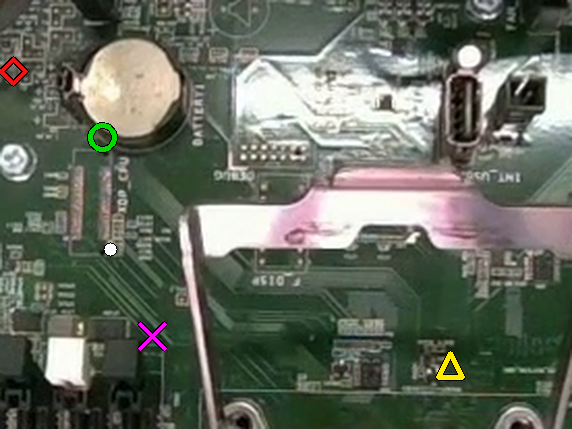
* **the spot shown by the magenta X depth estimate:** 16.6 cm
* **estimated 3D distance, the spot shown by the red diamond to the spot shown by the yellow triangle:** 10.7 cm
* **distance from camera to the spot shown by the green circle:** 17.3 cm
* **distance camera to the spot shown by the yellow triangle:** 16.1 cm
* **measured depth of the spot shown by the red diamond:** 17.8 cm
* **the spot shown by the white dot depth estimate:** 17.0 cm
